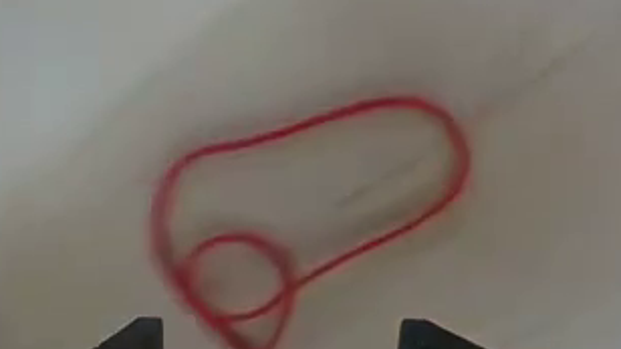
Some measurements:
[INFO] depth to the surface at column 25, row 57: 0.143 meters
[INFO] camera range to the surface at column 45, row 269: 0.155 meters
[INFO] depth to the figure-of-eight at pixel column 287, row 277: 0.150 meters
[INFO] camera range to the surface at column 158, row 299: 0.154 meters
[INFO] range the surface at column 543, row 295 to the figure-of-eight at pixel column 287, row 277: 0.055 meters
[INFO] the surface at column 333, row 69 camera range: 0.139 meters
